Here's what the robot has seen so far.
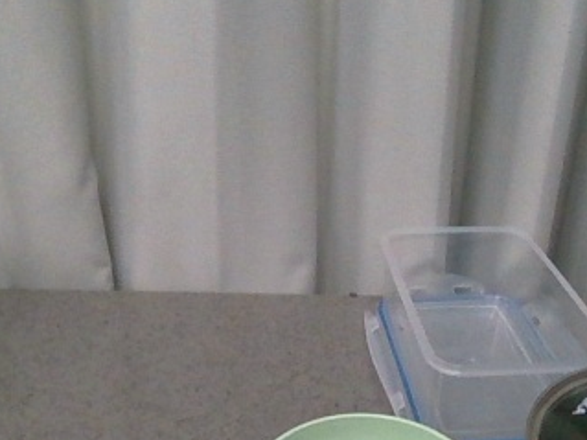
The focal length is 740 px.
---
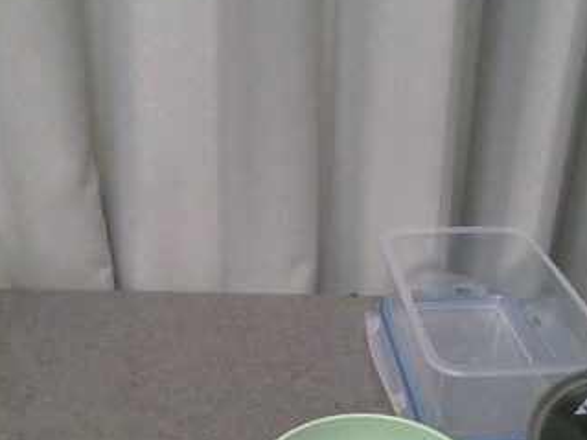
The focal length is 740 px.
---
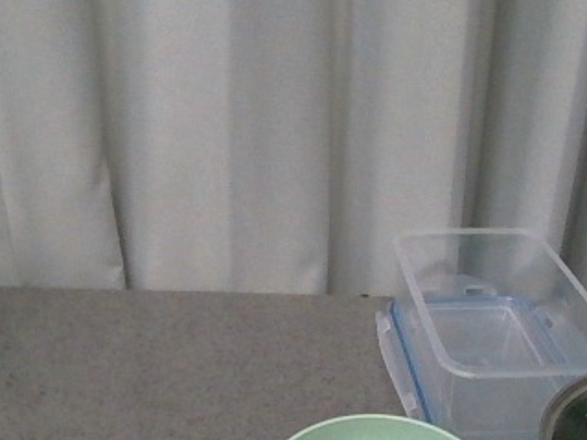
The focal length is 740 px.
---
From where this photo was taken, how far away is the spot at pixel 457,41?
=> 23.3 inches
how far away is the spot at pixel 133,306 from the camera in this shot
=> 26.4 inches
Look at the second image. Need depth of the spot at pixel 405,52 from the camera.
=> 23.7 inches
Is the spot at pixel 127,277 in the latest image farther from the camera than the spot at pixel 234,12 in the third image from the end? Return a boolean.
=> true
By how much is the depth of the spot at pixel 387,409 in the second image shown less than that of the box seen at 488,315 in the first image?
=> 5.0 inches
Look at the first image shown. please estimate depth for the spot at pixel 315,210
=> 26.2 inches
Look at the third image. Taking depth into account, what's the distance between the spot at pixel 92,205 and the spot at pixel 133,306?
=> 3.8 inches
